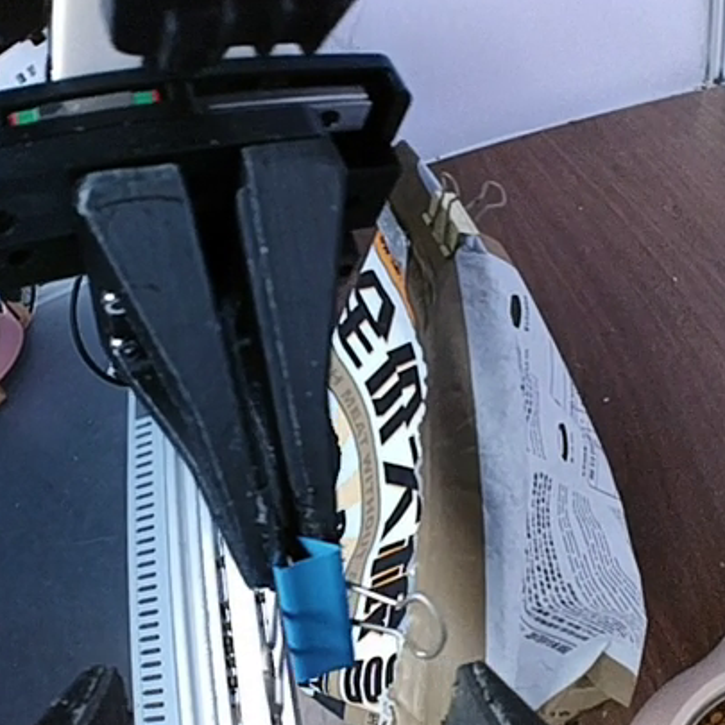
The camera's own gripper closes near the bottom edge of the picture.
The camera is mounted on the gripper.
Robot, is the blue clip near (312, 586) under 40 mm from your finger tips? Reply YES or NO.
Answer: YES
